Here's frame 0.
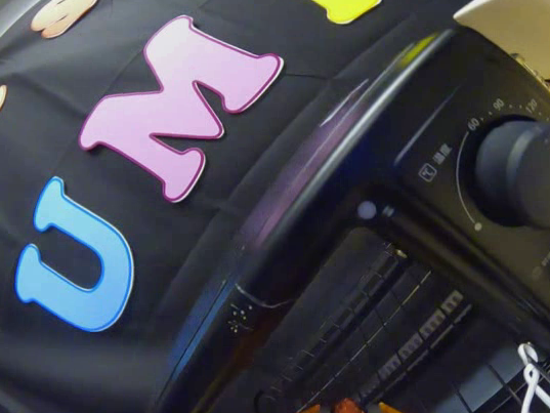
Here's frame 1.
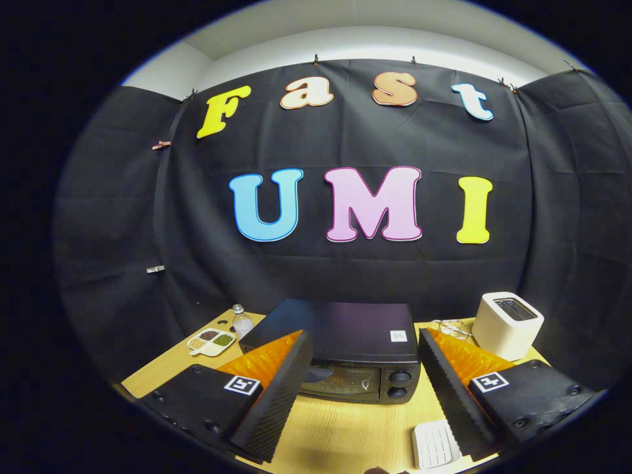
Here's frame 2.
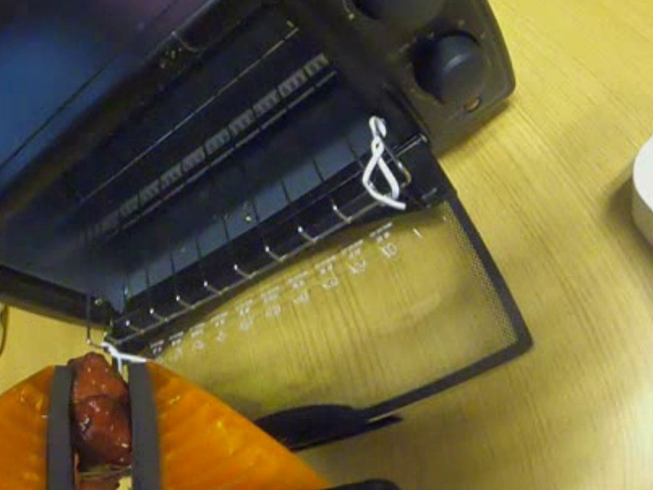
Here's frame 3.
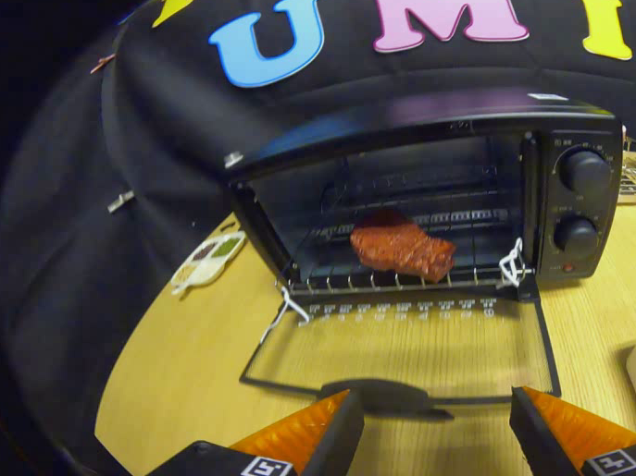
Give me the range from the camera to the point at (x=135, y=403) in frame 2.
I'd say 114 mm.
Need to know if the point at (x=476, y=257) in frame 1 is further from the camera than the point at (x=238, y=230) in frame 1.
no
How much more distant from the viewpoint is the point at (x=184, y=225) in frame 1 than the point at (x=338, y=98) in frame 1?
Estimated 177 mm.
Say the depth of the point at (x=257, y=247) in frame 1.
Its depth is about 882 mm.
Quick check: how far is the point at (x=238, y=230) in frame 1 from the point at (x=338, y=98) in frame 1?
It comes to 765 mm.
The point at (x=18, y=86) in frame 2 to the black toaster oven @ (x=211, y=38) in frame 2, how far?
Around 139 mm, point to point.
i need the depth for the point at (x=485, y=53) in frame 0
The camera is 81 mm from the point at (x=485, y=53) in frame 0.
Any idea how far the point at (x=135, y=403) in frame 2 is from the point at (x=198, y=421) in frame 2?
Roughly 16 mm.
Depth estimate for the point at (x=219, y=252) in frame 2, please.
The depth is 337 mm.
